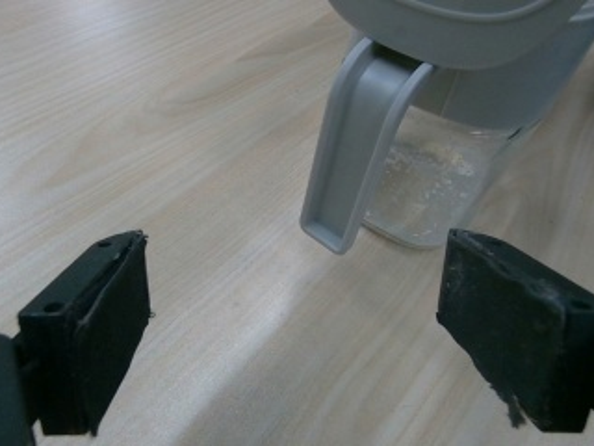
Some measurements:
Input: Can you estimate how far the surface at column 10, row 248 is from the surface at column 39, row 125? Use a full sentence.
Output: From the surface at column 39, row 125 to the surface at column 10, row 248 it is 9cm.
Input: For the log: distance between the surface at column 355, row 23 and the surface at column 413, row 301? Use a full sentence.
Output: As the crow flies, the surface at column 355, row 23 to the surface at column 413, row 301 is 11cm.
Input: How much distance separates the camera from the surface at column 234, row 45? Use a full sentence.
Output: The camera sees the surface at column 234, row 45 at a depth of 30cm.
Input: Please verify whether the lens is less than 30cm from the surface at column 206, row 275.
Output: Yep.
